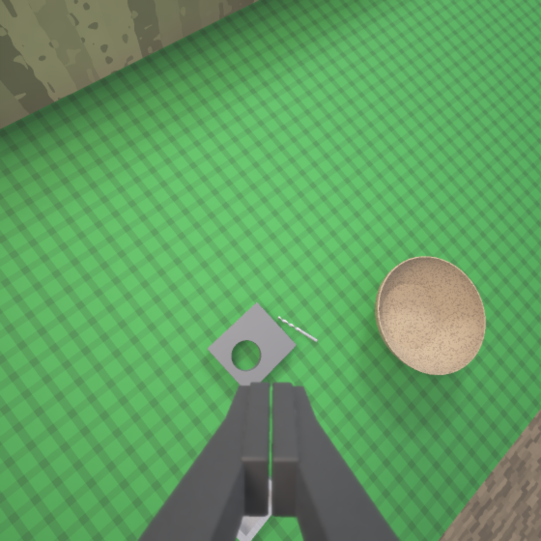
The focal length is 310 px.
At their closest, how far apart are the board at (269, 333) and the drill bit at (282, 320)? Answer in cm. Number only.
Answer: 0.7
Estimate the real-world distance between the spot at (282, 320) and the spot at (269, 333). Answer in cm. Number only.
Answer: 3.1
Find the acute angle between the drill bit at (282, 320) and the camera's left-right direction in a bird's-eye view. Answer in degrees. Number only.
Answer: 30
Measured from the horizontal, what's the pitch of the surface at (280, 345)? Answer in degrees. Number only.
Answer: 0
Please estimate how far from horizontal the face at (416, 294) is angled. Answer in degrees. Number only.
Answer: 0
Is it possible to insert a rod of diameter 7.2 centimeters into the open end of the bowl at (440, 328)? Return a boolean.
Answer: true
